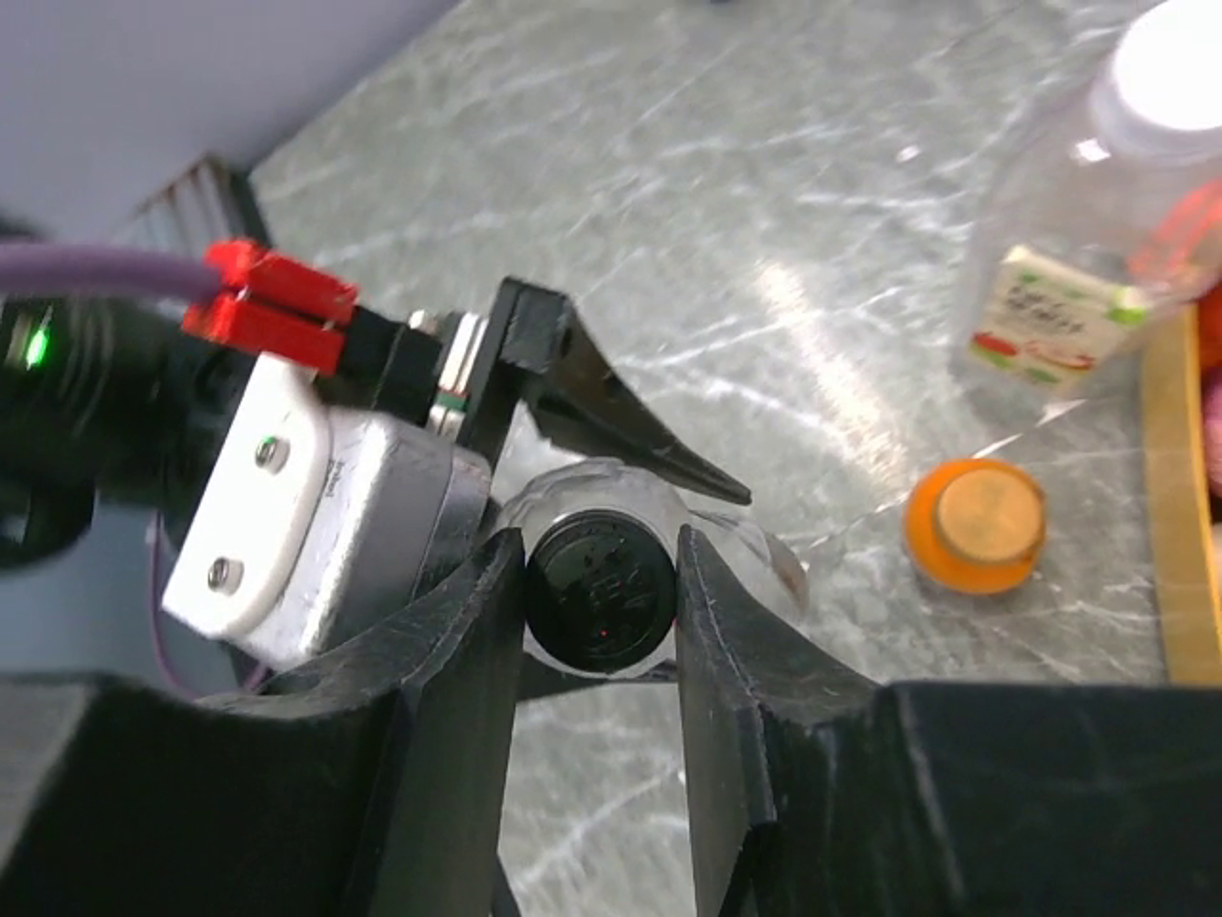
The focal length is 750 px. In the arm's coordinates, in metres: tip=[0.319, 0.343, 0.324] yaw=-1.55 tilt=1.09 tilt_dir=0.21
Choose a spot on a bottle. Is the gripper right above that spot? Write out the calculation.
Bottle: pixel (1096, 237)
Where the gripper would land: (598, 547)
Error right in the picture ~ 0.125 m
Error up in the picture ~ 0.108 m
Picture right, in the arm's axes = (cos(yaw), sin(yaw)) = (cos(-1.55), sin(-1.55)) = (0.021, -1.000)
Picture up, in the arm's axes = (-sin(yaw), cos(yaw)) = (1.000, 0.021)
Move = error right * picture right + error up * picture up = 0.125 * (0.021, -1.000) + 0.108 * (1.000, 0.021) = (0.111, -0.123) m
New position = tip + move = (0.319, 0.343) + (0.111, -0.123) = (0.430, 0.220) m
Distance to move = sqrt(0.111**2 + (-0.123)**2) = 0.166 m
Lined up (within 0.02 m)? 0.166 >= 0.02, so no
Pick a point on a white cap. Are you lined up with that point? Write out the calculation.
White cap: pixel (1156, 100)
Where the gripper would land: (598, 547)
Error right in the picture ~ 0.130 m
Error up in the picture ~ 0.122 m
Picture right, in the arm's axes = (cos(yaw), sin(yaw)) = (cos(-1.55), sin(-1.55)) = (0.021, -1.000)
Picture up, in the arm's axes = (-sin(yaw), cos(yaw)) = (1.000, 0.021)
Move = error right * picture right + error up * picture up = 0.130 * (0.021, -1.000) + 0.122 * (1.000, 0.021) = (0.125, -0.127) m
New position = tip + move = (0.319, 0.343) + (0.125, -0.127) = (0.444, 0.216) m
Distance to move = sqrt(0.125**2 + (-0.127)**2) = 0.178 m
Lined up (within 0.02 m)? 0.178 >= 0.02, so no
